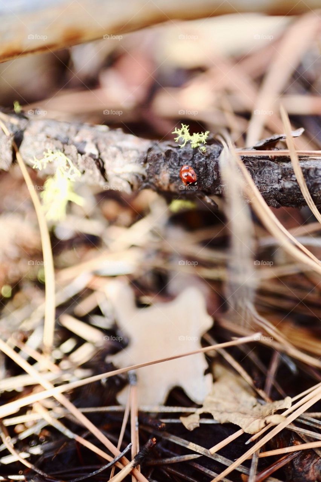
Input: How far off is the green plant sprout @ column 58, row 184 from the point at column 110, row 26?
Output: In the real scene, the point at column 110, row 26 and the green plant sprout @ column 58, row 184 are separated by 1.7 in, point to point.
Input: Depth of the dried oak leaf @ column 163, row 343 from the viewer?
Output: From the viewpoint of this photo, the dried oak leaf @ column 163, row 343 is 3.6 in away.
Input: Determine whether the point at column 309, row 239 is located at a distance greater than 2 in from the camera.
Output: Yes.
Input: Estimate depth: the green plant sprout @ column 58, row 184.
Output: The green plant sprout @ column 58, row 184 appears at a camera distance of 4.0 in.
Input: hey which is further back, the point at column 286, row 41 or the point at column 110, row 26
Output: Seen from the camera, of the point at column 286, row 41 and the point at column 110, row 26 the further one is the point at column 286, row 41.
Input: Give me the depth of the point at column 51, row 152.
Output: The z-distance from the camera to the point at column 51, row 152 is 3.6 in.
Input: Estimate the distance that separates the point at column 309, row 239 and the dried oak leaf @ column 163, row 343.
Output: The dried oak leaf @ column 163, row 343 lies at a distance from the point at column 309, row 239 of about 2.0 in.
